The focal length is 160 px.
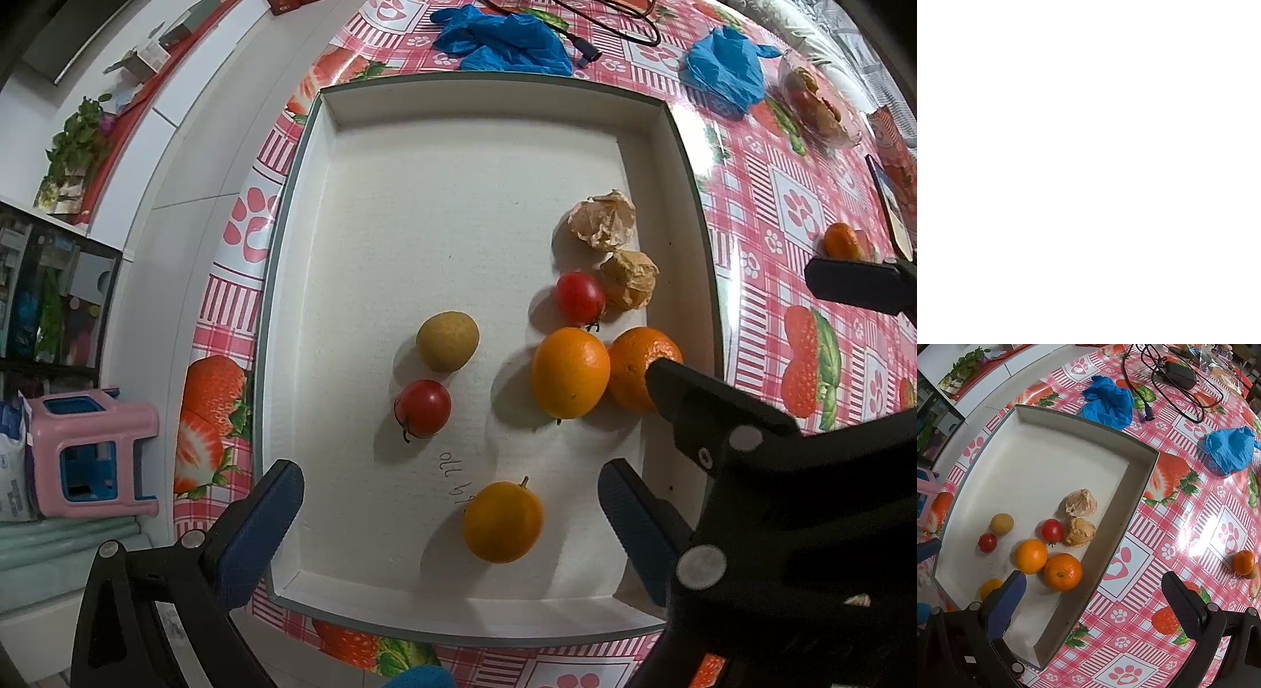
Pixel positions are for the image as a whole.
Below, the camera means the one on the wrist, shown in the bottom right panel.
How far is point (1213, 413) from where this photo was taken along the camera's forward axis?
0.208 metres

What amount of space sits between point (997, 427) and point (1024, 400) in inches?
3.02

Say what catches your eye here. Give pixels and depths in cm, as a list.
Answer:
- white shallow tray (1043, 455): 20.0 cm

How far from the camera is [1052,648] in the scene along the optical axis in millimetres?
144

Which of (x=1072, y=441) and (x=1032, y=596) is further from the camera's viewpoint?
(x=1072, y=441)

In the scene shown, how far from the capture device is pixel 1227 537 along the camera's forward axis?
167 millimetres

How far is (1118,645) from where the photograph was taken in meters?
0.153

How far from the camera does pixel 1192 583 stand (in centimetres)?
16.2

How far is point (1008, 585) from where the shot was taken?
84 millimetres

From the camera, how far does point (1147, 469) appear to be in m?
0.178

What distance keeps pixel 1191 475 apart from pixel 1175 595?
0.171 meters

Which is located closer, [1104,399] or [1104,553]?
[1104,553]

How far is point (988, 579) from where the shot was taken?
0.175 m

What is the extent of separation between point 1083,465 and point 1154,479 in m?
0.089

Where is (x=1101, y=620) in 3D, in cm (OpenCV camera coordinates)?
(1.4, 12.2, 16.2)

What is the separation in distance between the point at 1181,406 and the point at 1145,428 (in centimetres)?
11.1

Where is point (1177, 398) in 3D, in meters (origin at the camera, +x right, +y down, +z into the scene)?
(0.165, -0.228, 0.216)
